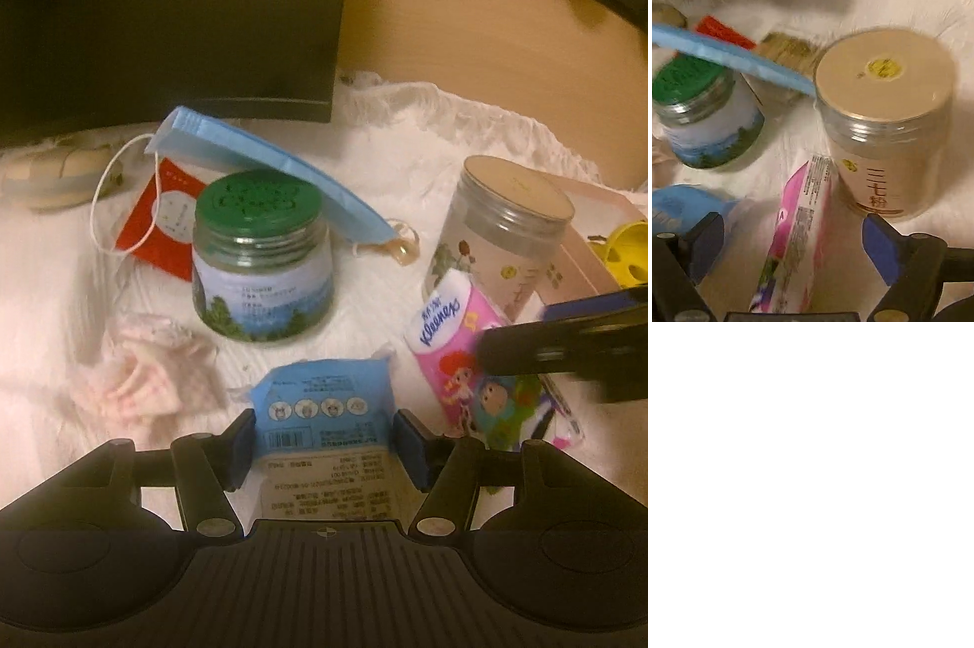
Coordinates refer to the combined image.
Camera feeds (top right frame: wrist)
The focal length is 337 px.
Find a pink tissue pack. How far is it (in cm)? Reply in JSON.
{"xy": [797, 241], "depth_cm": 17.1}
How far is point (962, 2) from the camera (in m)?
0.277
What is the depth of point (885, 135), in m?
0.164
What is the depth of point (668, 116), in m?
0.242
